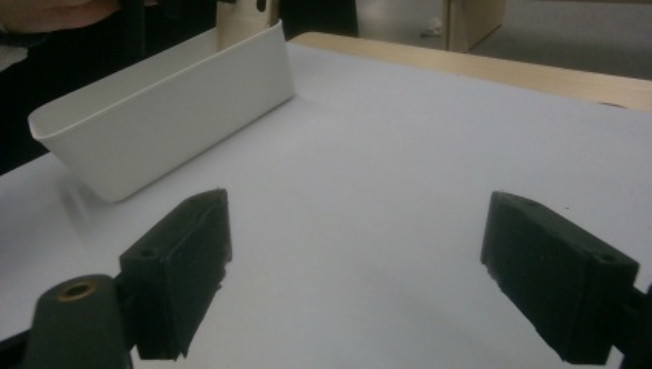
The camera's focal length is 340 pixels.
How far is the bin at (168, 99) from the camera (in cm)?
34.9
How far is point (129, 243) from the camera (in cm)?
30.7
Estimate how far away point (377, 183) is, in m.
0.299
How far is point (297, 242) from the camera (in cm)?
27.0
